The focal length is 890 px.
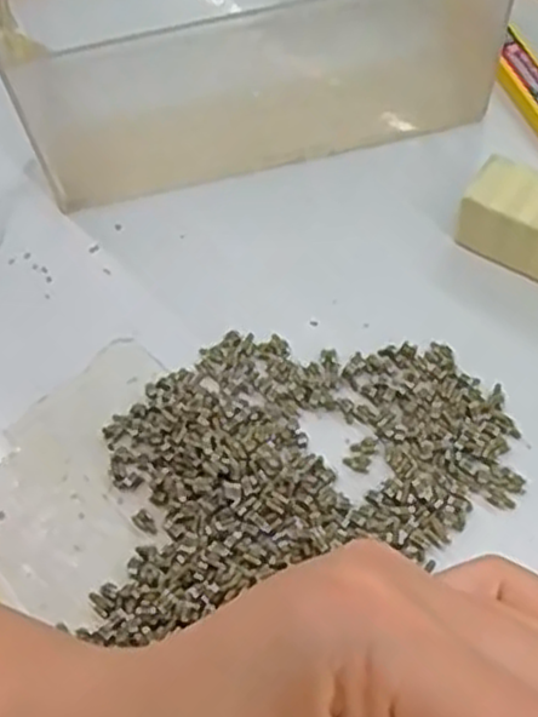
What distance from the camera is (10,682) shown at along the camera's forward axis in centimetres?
17.7

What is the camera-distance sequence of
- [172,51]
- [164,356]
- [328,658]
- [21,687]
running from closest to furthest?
[328,658], [21,687], [164,356], [172,51]

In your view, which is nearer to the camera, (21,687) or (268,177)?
(21,687)

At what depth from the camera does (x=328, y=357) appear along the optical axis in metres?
0.304

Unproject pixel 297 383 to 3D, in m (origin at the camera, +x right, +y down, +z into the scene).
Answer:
(0.010, 0.008, 0.300)

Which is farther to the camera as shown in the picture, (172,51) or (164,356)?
(172,51)

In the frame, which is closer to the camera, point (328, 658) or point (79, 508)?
point (328, 658)

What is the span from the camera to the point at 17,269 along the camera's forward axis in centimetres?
33.8

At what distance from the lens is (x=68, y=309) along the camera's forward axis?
326 mm

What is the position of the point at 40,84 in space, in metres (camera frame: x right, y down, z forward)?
(-0.097, -0.116, 0.383)

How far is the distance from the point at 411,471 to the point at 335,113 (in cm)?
16.7

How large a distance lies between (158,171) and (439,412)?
152 mm

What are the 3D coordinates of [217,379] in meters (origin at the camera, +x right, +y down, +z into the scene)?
(-0.017, 0.007, 0.302)

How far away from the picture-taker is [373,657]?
0.139 m

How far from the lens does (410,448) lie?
11.17 inches

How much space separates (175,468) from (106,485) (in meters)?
0.025

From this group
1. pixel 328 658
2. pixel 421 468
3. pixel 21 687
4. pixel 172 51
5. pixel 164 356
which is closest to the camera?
pixel 328 658

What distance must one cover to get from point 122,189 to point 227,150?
4.4cm

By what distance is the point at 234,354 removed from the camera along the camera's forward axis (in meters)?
0.307

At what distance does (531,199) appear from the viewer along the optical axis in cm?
30.5

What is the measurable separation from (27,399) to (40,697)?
15.0 centimetres

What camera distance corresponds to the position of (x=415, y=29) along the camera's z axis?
15.34 inches

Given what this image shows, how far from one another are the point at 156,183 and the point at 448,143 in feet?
0.384
